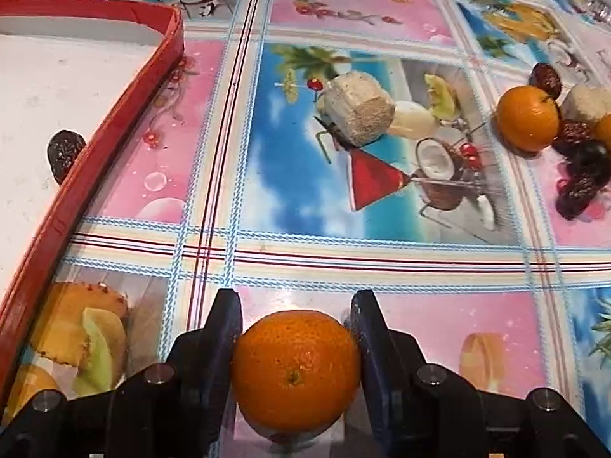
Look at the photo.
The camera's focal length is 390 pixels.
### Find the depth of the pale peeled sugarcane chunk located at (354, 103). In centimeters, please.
Around 16.3 centimeters.

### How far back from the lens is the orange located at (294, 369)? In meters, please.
Around 0.089 meters.

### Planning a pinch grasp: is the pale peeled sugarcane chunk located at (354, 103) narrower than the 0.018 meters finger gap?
No.

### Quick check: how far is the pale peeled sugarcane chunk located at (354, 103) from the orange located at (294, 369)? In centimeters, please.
Around 11.4 centimeters.

